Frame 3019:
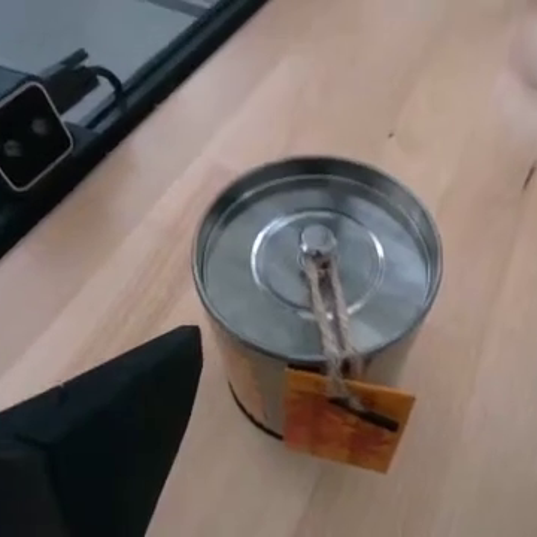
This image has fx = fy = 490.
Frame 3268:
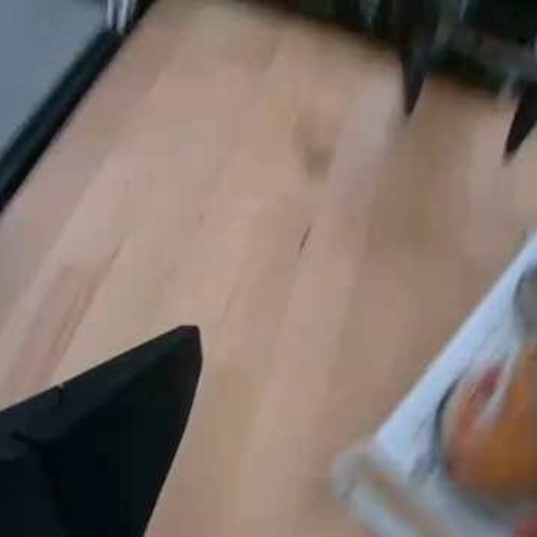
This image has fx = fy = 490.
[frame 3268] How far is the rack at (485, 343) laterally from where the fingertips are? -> 3 in to the right
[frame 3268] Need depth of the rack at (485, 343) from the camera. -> 10 in
